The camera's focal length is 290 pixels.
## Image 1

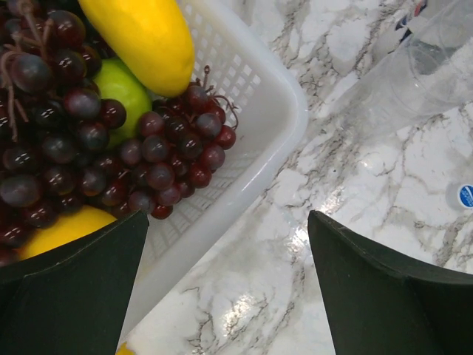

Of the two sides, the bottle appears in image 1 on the right.
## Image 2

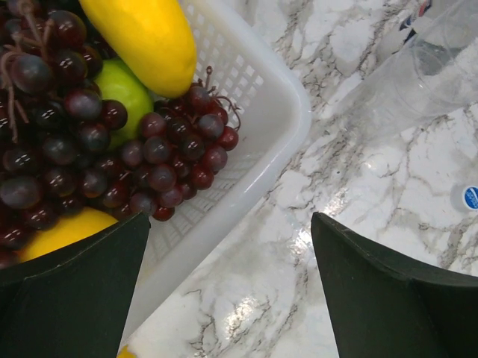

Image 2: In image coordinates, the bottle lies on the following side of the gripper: right.
